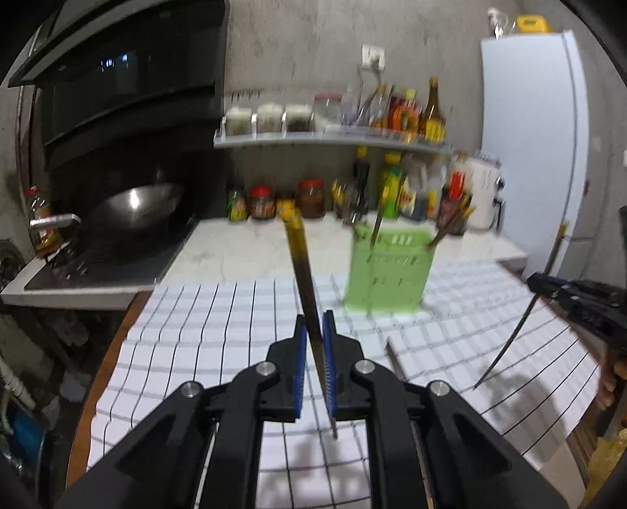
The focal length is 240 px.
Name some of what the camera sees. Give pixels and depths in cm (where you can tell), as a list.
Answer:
- chopstick (304, 274)
- loose stick (394, 358): 31.8 cm

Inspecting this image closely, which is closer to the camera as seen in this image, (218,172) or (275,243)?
(275,243)

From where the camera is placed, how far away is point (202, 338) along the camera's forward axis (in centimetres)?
33.8

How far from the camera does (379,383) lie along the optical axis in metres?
0.069

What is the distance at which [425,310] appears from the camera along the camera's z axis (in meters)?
0.409

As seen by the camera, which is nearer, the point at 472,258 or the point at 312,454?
the point at 312,454

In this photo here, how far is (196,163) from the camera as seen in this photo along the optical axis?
70.4 cm

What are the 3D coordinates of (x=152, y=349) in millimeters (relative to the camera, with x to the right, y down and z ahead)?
(-254, 135, 304)

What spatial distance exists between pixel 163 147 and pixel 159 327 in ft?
2.095

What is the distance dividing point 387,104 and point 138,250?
0.918 meters

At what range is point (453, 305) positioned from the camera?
417 millimetres

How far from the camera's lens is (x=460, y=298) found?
0.435 meters

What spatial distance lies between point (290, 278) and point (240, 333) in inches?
7.13

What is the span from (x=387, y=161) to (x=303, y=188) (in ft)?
1.020

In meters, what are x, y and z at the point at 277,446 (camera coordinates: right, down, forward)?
(-0.038, 0.198, 0.205)

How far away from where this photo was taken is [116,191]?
0.665m

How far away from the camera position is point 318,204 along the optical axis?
31.15 inches

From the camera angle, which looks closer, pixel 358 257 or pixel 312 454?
pixel 312 454
